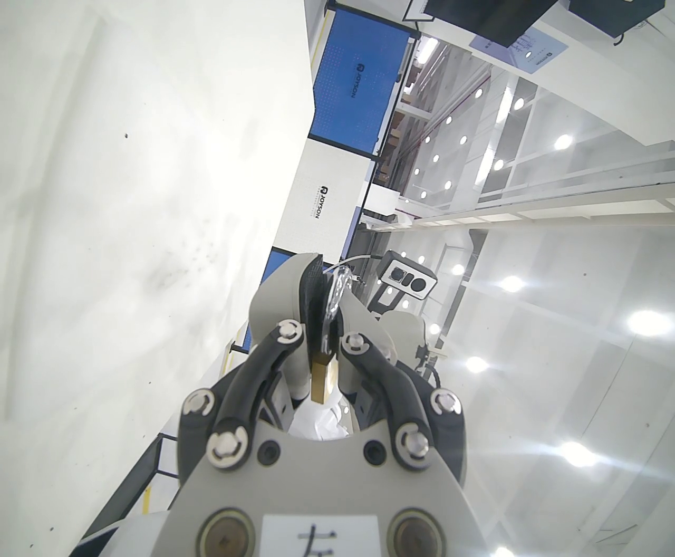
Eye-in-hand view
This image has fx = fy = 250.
what is distance of the spot at (484, 394) to the camera
A rough figure will do. 4.3 metres
what is distance of the spot at (318, 127) to the camera
A rough figure will do. 2.8 metres
what is distance of the spot at (320, 8) to the camera
A rough figure will do. 2.4 metres
what is distance of the spot at (498, 36) to the camera
A rough figure will do. 1.8 metres
what is distance of the spot at (416, 163) to the camera
A rough figure will do. 6.4 metres
what is distance of the spot at (178, 281) to the camera
A rough figure will do. 0.2 metres
